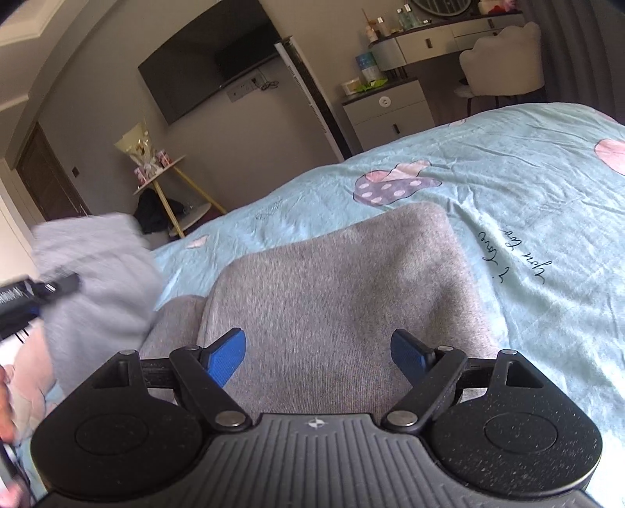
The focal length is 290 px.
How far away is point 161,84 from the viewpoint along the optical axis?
146.6cm

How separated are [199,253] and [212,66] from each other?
1.541 metres

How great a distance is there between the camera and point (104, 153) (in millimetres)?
1834

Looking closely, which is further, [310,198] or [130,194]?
[130,194]

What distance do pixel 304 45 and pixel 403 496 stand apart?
6.065 feet

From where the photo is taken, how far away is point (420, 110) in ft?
3.910

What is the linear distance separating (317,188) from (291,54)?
1.209m

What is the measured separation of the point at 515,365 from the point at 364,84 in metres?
1.738

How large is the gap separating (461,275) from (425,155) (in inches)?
12.36

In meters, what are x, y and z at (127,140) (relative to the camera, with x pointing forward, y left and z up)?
(1.557, 1.295, 0.861)

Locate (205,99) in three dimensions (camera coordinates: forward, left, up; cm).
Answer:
(160.3, 73.4, 109.9)

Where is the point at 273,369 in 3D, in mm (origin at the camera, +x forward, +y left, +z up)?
(229, 36, -86)

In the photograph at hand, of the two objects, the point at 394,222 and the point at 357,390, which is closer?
the point at 357,390

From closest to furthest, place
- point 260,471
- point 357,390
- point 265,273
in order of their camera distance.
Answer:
point 260,471 → point 357,390 → point 265,273

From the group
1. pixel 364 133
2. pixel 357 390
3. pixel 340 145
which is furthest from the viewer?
pixel 340 145

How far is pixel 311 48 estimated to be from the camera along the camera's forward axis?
4.396 feet

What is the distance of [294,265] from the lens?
279 millimetres

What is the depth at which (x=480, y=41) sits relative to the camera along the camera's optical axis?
30.56 inches

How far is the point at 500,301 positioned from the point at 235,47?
6.147 ft

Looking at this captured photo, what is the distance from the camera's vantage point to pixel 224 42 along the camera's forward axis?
1.318 m

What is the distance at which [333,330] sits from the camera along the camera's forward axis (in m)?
0.227

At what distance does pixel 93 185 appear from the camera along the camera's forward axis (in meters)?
2.021

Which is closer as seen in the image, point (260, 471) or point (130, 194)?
point (260, 471)
